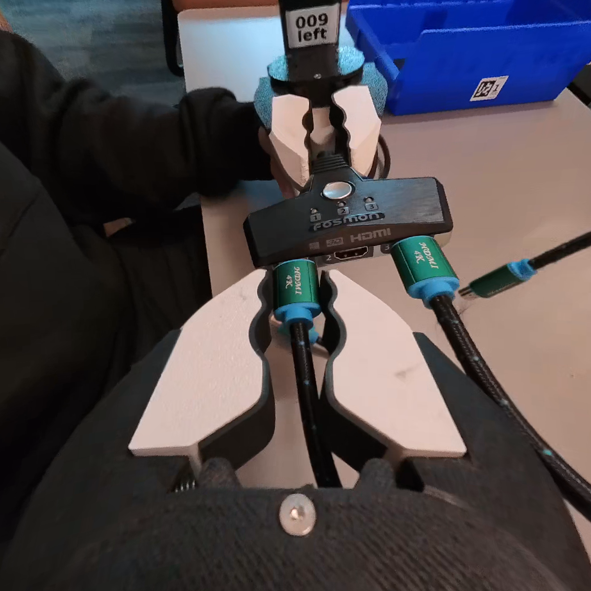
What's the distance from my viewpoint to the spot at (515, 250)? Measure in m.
approximately 0.34 m
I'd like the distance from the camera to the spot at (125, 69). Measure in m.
approximately 1.76 m
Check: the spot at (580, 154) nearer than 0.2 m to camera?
nope
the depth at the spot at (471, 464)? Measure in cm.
approximately 6 cm
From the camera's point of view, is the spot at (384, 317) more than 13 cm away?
nope
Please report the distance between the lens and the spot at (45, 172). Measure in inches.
approximately 13 in
